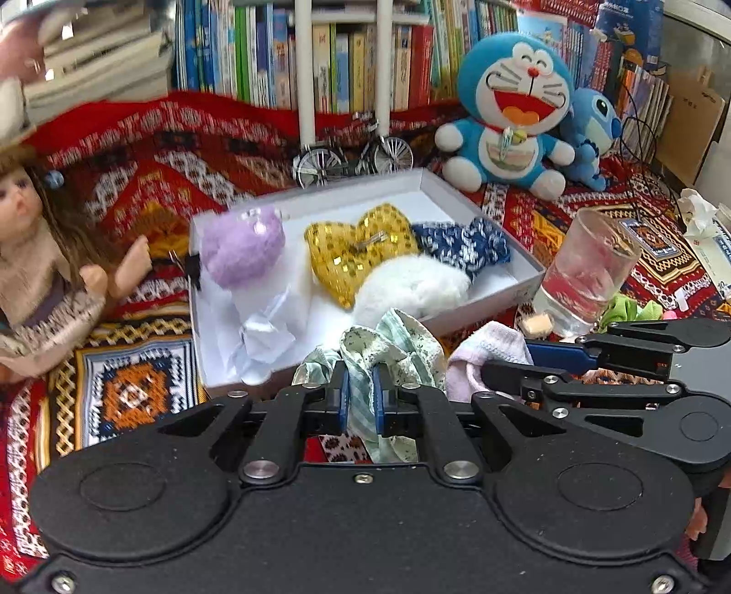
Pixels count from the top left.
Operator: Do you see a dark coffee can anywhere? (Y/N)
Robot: N
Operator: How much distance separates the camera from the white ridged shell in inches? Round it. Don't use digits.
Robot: no white ridged shell visible
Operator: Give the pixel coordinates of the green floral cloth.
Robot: 389,347
